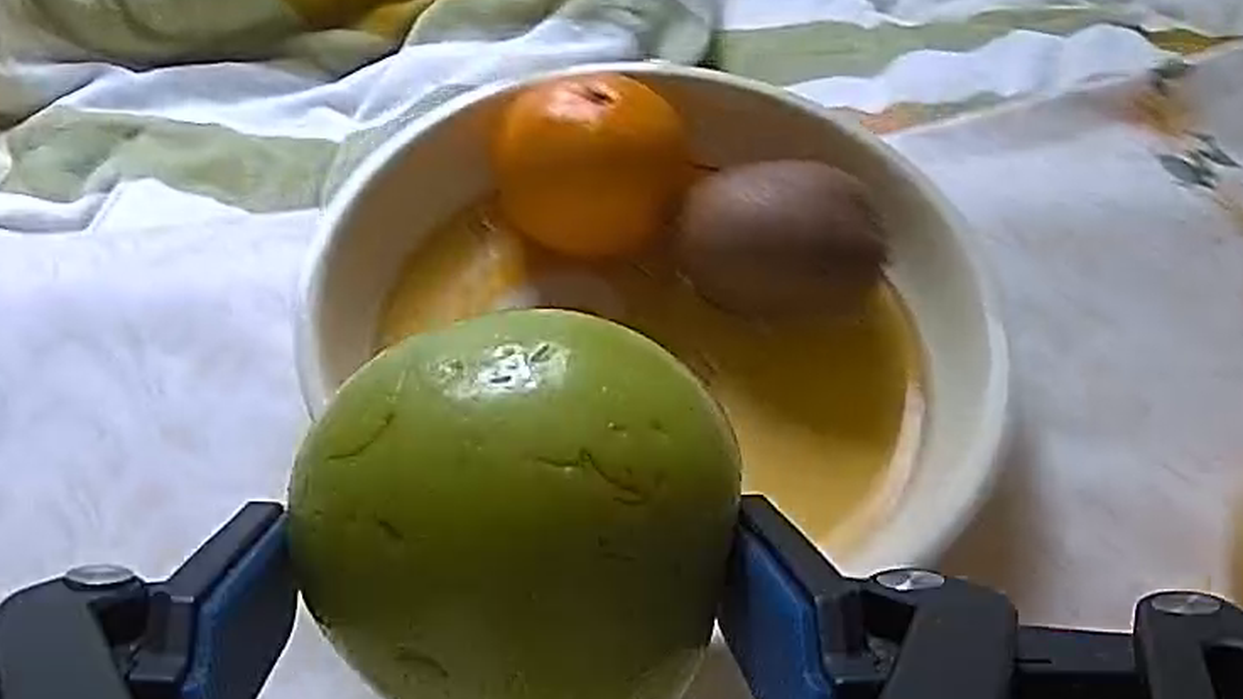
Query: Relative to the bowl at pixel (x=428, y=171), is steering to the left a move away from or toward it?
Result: toward
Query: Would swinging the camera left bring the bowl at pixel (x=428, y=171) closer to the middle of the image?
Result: yes
